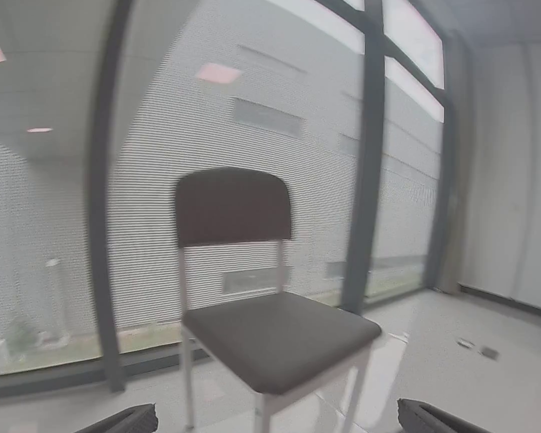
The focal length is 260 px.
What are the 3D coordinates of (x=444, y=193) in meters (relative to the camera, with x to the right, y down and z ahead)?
(1.847, -0.325, 2.520)

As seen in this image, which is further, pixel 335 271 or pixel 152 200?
pixel 335 271

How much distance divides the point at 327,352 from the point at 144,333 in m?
0.886

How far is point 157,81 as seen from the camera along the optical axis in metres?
0.962

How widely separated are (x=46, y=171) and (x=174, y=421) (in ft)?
3.136

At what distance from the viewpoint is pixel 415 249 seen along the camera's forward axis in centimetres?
237.4

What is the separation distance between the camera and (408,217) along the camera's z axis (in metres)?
2.210

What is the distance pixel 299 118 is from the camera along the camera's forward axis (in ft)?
4.622

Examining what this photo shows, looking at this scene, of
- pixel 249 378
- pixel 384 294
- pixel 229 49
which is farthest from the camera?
pixel 384 294

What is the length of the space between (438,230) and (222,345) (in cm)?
284.7

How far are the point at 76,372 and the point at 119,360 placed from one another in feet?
0.710

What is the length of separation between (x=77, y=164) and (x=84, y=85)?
0.932ft

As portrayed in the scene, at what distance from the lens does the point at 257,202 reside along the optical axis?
74.2 cm

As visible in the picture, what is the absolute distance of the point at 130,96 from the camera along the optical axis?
0.906 meters

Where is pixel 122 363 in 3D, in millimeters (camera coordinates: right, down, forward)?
(-606, 562, 834)

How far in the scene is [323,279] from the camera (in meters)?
1.616

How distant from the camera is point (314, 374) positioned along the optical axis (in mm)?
373

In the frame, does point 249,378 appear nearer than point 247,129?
Yes

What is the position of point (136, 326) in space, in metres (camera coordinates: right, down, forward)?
(-0.574, 0.442, 0.948)

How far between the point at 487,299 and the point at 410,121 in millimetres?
2040

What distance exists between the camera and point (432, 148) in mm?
2439

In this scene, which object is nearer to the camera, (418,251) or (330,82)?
(330,82)

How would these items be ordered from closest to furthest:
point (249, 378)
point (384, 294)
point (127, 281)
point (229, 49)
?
point (249, 378), point (127, 281), point (229, 49), point (384, 294)
